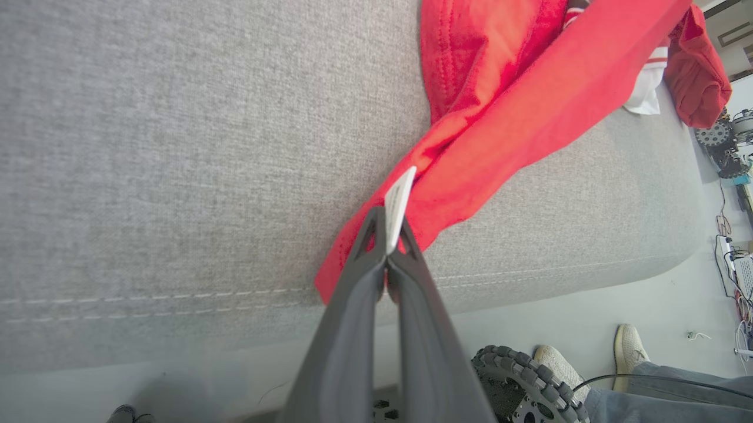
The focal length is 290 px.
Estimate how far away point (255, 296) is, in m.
0.10
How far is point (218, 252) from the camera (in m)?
0.10
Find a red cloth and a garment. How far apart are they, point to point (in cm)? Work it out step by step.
Red cloth: at (519, 96), depth: about 12.7 cm
Garment: at (665, 401), depth: about 50.3 cm
Gap across the image: about 65.3 cm
Depth gap = 50.3 - 12.7 = 37.6 cm
Straight-line distance = sqrt(gap across the image^2 + depth gap^2) = sqrt(65.3^2 + 37.6^2) = 75.4 cm
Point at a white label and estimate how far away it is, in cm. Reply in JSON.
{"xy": [396, 198], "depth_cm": 9.4}
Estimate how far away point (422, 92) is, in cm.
13.6
